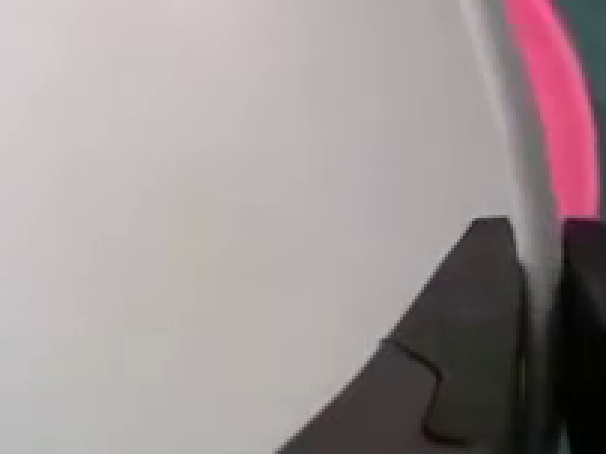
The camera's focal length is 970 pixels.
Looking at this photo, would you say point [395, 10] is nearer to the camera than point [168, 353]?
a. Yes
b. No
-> a
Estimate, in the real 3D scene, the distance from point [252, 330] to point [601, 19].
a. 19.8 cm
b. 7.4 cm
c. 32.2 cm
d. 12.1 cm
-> d
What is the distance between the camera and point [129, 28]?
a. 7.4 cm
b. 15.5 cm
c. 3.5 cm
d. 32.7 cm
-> b
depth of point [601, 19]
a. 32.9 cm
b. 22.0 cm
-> b
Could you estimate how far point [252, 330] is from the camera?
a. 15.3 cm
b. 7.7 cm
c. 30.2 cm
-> a
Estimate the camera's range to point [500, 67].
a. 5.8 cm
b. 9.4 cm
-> b
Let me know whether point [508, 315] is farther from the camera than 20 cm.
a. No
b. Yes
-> a
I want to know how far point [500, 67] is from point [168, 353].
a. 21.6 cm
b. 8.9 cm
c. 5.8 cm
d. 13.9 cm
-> b
